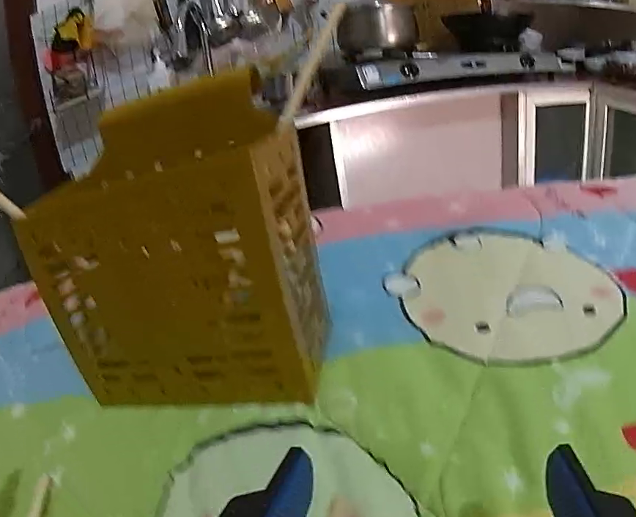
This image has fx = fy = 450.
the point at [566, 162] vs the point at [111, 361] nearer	the point at [111, 361]
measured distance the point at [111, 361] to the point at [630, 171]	1.53 metres
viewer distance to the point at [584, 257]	0.27 metres
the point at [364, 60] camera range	1.25 metres
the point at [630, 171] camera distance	1.21 metres
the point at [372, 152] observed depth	1.18 metres
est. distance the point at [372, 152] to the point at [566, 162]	0.70 metres
